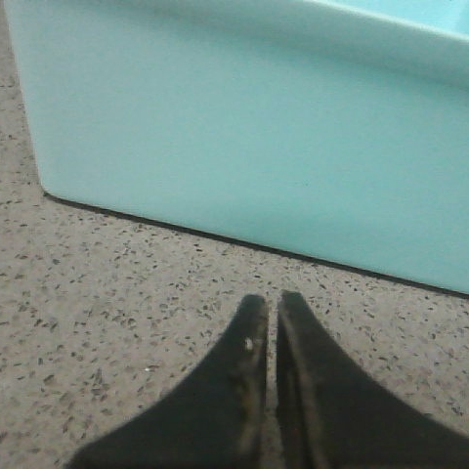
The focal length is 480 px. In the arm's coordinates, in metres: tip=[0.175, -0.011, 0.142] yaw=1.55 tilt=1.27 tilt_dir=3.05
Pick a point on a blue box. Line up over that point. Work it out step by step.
Blue box: at (281, 147)
Where the gripper would land: (232, 436)
Error right in the image ≈ 0.000 m
Error up in the image ≈ 0.080 m
Image right, in the arm's axes = (cos(yaw), sin(yaw)) = (cos(1.55), sin(1.55)) = (0.021, 1.000)
Image up, in the arm's axes = (-sin(yaw), cos(yaw)) = (-1.000, 0.021)
Move = error right * image right + error up * image up = 0.000 * (0.021, 1.000) + 0.080 * (-1.000, 0.021) = (-0.080, 0.002) m
Goal = tip + move = (0.175, -0.011) + (-0.080, 0.002) = (0.095, -0.009) m
Length of the move = sqrt((-0.080)^2 + 0.002^2) = 0.080 m
Lined up to begin with (within 0.02 m)? 0.080 >= 0.02, so no
